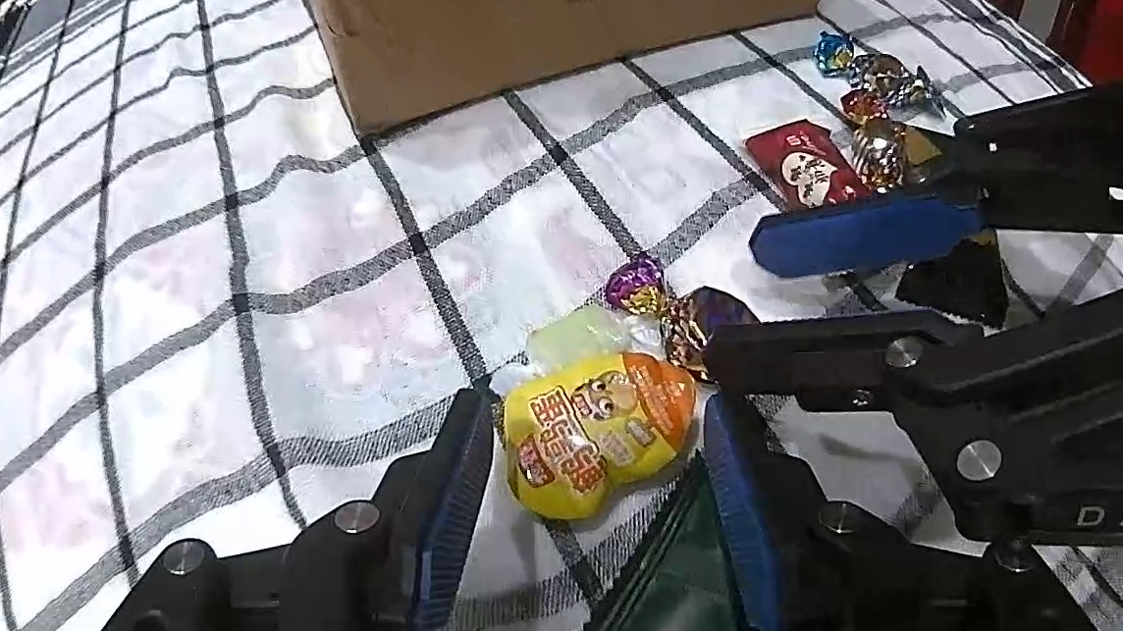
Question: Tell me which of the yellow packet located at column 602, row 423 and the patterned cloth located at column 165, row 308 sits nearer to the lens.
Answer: the yellow packet

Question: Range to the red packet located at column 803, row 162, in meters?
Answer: 0.186 meters

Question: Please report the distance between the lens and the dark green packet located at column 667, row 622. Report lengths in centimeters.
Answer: 10.9 centimeters

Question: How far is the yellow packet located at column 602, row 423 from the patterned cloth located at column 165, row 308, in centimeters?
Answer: 14.3 centimeters

